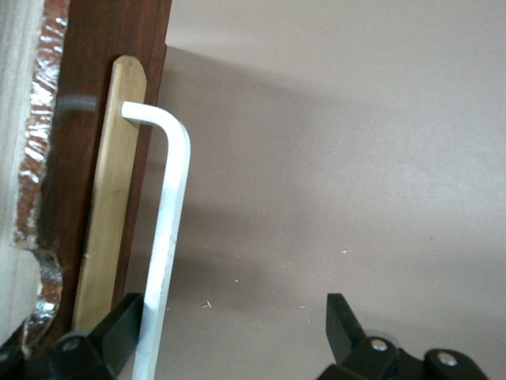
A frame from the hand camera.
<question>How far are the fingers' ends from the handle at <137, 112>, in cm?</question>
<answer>Right now, the handle at <137, 112> is 11.2 centimeters from the gripper tips.</answer>
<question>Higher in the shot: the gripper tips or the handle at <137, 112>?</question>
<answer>In the shot, the handle at <137, 112> appears higher than the gripper tips.</answer>
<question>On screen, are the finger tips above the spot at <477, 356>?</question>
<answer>Yes.</answer>
